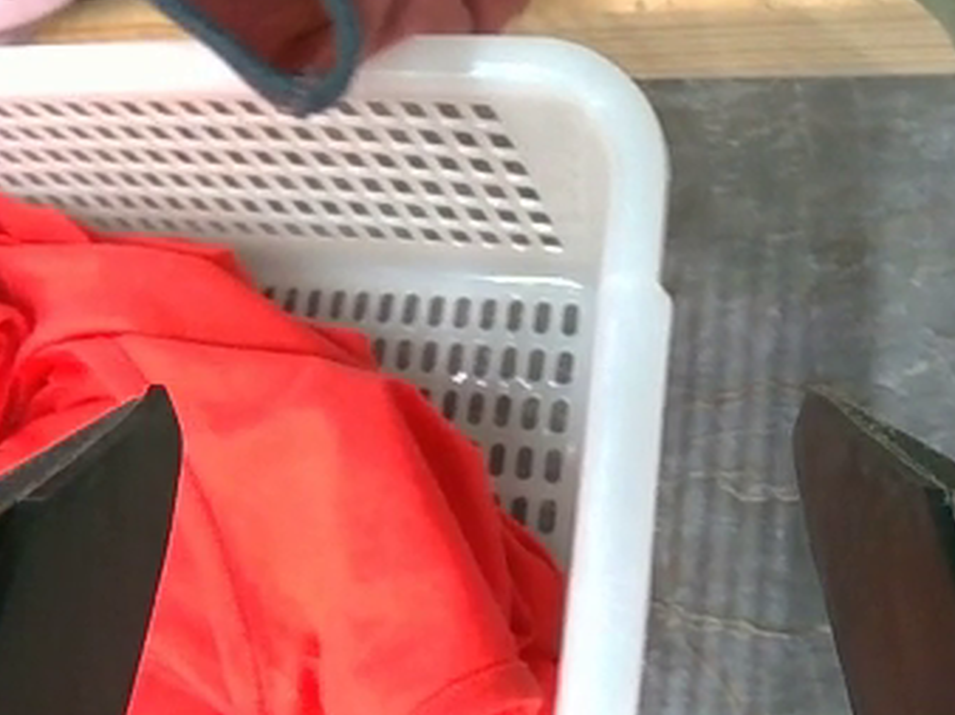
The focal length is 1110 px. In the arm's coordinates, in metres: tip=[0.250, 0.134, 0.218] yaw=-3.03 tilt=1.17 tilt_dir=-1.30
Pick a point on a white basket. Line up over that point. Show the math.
White basket: pixel (464, 216)
Going straight down, the gripper lands at: (651, 487)
Offset right in the image ≈ -0.070 m
Offset up in the image ≈ 0.091 m
Image right, in the arm's axes = (cos(yaw), sin(yaw)) = (cos(-3.03), sin(-3.03)) = (-0.994, -0.111)
Image up, in the arm's axes = (-sin(yaw), cos(yaw)) = (0.111, -0.994)
Move = offset right × image right + offset up × image up = -0.070 × (-0.994, -0.111) + 0.091 × (0.111, -0.994) = (0.080, -0.083) m
Target = tip + move = (0.250, 0.134) + (0.080, -0.083) = (0.330, 0.051) m
Distance to move = √(0.080² + (-0.083)²) = 0.115 m
Lined up before moving (within 0.02 m)? 0.115 ≥ 0.02, so no
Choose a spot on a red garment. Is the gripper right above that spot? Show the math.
Red garment: pixel (351, 640)
Going straight down, the gripper lands at: (651, 487)
Offset right in the image ≈ -0.085 m
Offset up in the image ≈ -0.034 m
Image right, in the arm's axes = (cos(yaw), sin(yaw)) = (cos(-3.03), sin(-3.03)) = (-0.994, -0.111)
Image up, in the arm's axes = (-sin(yaw), cos(yaw)) = (0.111, -0.994)
Move = offset right × image right + offset up × image up = -0.085 × (-0.994, -0.111) + (-0.034) × (0.111, -0.994) = (0.081, 0.043) m
Target = tip + move = (0.250, 0.134) + (0.081, 0.043) = (0.331, 0.177) m
Distance to move = √(0.081² + 0.043²) = 0.092 m
Lined up (within 0.02 m)? 0.092 ≥ 0.02, so no
